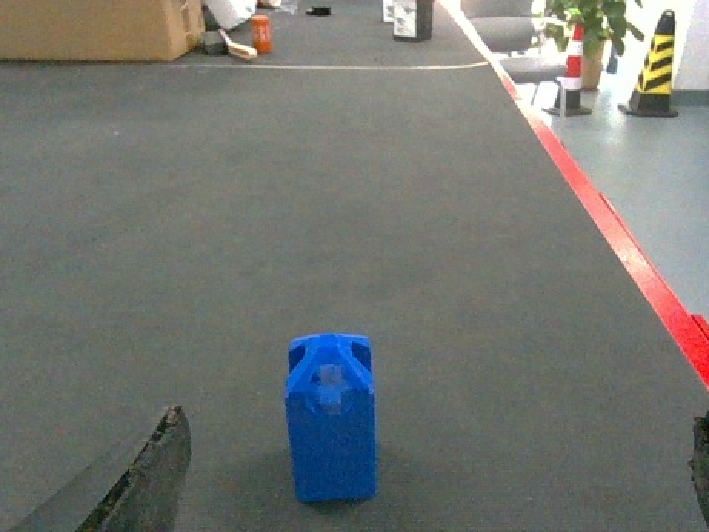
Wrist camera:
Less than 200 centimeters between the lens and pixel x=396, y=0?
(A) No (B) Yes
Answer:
(B)
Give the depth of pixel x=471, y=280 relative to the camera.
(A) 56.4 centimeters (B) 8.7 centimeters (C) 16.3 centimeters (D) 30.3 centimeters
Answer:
(A)
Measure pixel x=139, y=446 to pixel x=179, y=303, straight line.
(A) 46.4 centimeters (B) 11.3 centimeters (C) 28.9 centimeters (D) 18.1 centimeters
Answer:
(A)
